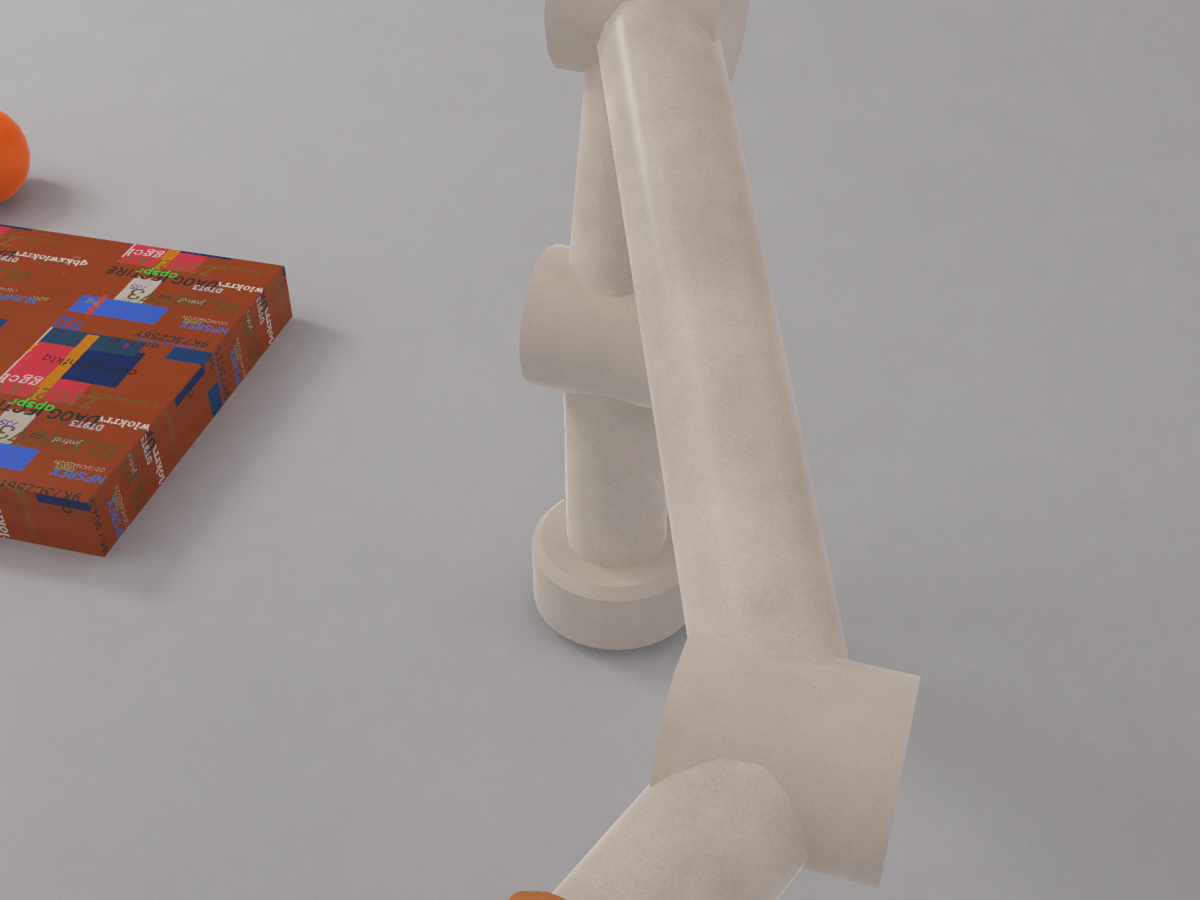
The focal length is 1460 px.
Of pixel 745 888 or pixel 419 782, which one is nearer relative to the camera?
pixel 745 888

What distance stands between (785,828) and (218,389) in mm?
451

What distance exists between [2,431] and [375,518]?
17.0 cm

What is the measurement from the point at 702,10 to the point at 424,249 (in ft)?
1.305

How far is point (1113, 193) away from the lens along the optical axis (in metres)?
0.879

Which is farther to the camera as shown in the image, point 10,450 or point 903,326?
point 903,326

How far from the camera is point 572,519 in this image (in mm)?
571

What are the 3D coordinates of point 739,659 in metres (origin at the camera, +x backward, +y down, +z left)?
(-0.353, 0.051, -0.034)

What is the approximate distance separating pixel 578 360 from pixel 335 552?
0.595 ft

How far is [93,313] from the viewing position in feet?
2.364

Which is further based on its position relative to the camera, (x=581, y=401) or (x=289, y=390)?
(x=289, y=390)

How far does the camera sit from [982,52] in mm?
1040

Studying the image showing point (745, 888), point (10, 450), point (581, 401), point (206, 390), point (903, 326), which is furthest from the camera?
point (903, 326)

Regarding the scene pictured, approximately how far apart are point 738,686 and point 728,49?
233 millimetres

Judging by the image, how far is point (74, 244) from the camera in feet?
2.534

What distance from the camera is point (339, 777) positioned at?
1.764 ft

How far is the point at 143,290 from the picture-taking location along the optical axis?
0.737 meters

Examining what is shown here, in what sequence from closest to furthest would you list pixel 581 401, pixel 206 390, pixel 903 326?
pixel 581 401 → pixel 206 390 → pixel 903 326

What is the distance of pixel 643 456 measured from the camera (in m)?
0.541

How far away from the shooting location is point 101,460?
0.631 meters

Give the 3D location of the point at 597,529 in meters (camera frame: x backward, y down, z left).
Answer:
(-0.563, 0.031, 0.001)

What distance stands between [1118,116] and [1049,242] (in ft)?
0.596

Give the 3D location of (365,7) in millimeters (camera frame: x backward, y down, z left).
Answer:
(-1107, -336, 178)
